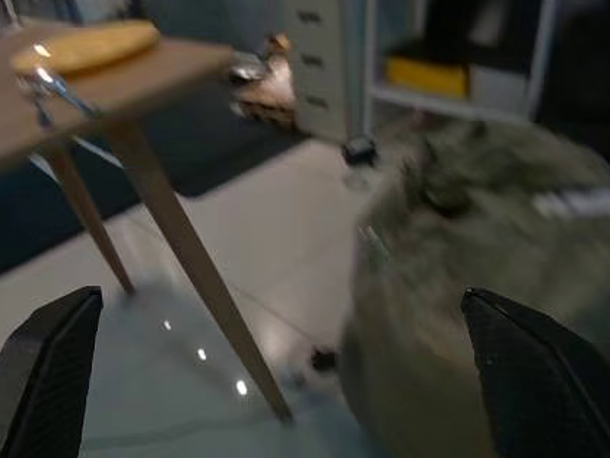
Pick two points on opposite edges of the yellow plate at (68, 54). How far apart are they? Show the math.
True size ≈ 20.6 cm
Edge pixels: (16, 72), (153, 26)
Size in pixels = √((153 − 16)² + (72 − 26)²) = 145 px
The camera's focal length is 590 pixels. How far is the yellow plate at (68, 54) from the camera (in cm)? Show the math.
Distance = focal length × true size / size in pixels = 590 × 20.6 / 145 = 83.8 cm
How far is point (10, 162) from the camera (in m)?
0.608
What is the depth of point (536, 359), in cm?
8.6
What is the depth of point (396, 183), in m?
0.901
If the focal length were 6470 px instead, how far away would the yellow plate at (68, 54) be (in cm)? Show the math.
Distance = focal length × true size / size in pixels = 6470 × 20.6 / 145 = 919.2 cm
